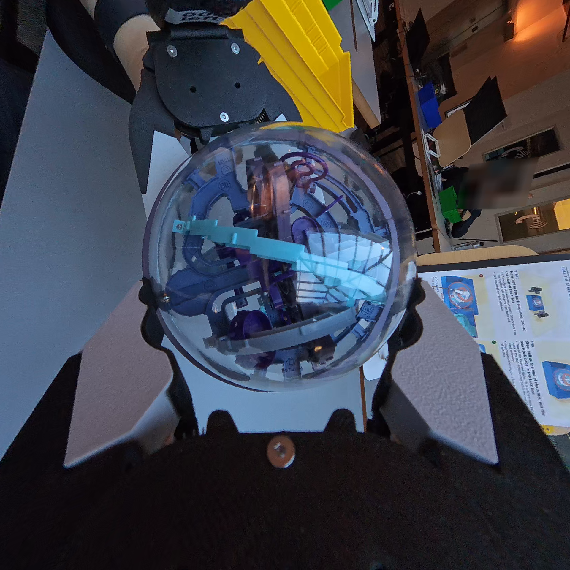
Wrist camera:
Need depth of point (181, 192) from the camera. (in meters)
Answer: 0.126 m
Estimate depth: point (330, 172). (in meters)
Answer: 0.119 m
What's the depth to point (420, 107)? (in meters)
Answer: 1.992 m
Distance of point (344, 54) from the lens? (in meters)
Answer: 0.541 m
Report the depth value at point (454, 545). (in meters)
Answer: 0.039 m
